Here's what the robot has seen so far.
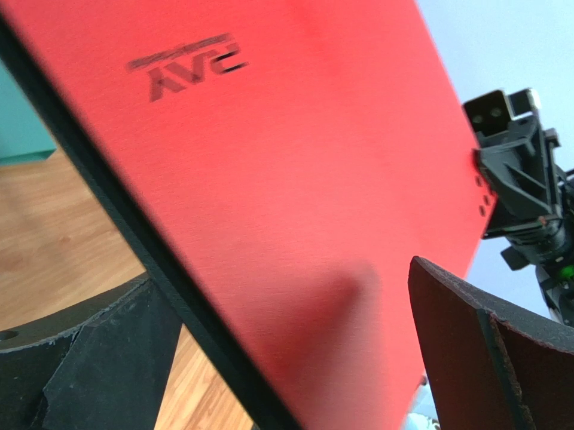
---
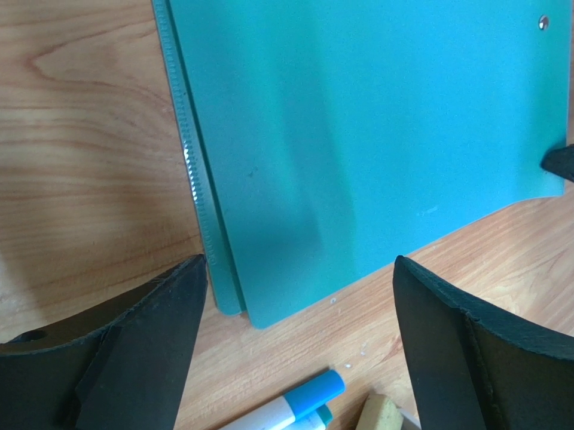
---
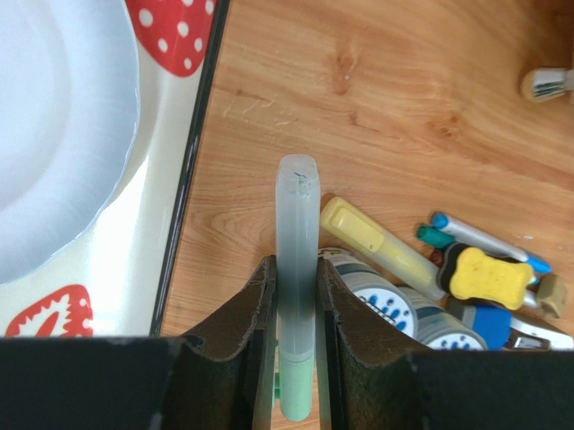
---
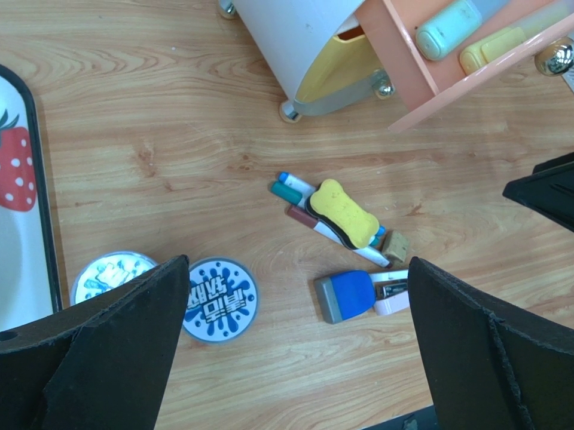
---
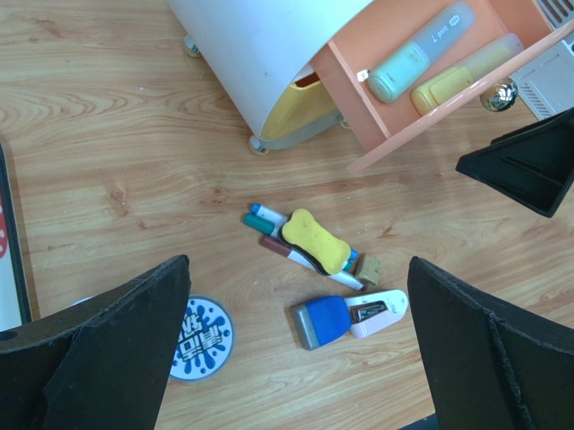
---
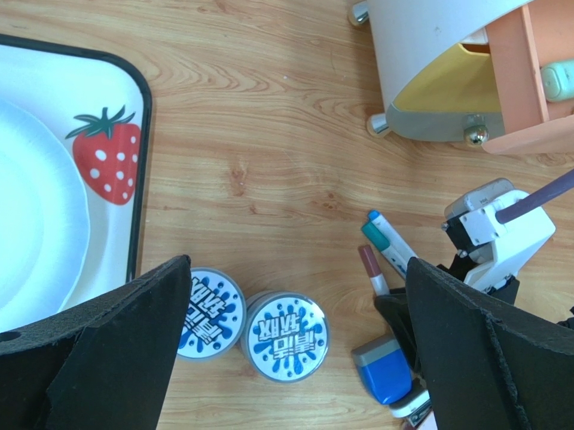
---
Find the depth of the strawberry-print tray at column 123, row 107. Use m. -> The strawberry-print tray at column 123, row 107 sits about 0.341 metres away.
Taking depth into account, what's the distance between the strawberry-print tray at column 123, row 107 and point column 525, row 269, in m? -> Looks like 0.446 metres.
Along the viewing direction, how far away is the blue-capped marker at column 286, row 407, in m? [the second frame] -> Close to 0.177 metres.
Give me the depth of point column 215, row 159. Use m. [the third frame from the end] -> That's 0.376 metres.
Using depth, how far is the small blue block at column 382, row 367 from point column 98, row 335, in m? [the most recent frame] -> Straight line: 0.309 metres.
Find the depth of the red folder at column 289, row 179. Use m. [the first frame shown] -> Estimated at 0.123 metres.
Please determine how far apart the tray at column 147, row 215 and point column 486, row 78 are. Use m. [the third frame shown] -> The distance is about 0.251 metres.
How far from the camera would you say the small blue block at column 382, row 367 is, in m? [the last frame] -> It's 0.342 metres away.
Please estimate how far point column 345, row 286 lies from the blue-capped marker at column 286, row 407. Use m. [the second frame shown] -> approx 0.063 metres
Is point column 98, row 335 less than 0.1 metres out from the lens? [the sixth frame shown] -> yep
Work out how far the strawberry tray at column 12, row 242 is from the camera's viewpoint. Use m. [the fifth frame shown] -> Depth: 0.319 metres.
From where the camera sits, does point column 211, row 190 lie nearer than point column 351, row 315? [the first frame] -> yep
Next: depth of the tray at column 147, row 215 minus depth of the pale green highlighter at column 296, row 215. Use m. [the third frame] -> The tray at column 147, row 215 sits 0.111 metres further back.
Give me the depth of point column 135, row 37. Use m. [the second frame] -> Approximately 0.132 metres.
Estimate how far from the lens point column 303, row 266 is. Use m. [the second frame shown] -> Roughly 0.178 metres.
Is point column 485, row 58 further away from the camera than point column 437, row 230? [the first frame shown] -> yep
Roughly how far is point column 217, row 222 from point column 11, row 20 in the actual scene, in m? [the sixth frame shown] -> Around 0.243 metres, point to point.
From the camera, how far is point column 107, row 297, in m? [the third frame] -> Around 0.239 metres.
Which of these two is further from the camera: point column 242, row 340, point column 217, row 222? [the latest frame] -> Point column 217, row 222 is the more distant one.
